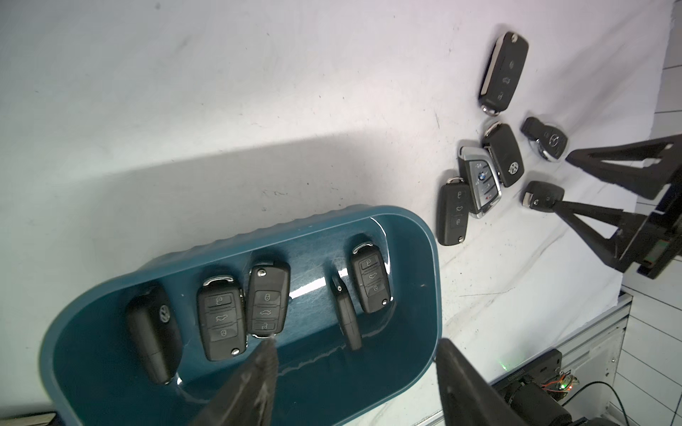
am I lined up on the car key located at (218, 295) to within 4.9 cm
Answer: No
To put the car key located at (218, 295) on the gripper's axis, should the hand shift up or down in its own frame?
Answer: Move the gripper down.
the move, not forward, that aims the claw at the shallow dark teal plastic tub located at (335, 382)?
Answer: Approximately 1.3 cm left and 13.8 cm down.
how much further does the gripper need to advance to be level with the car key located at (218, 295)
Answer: 7.5 cm.
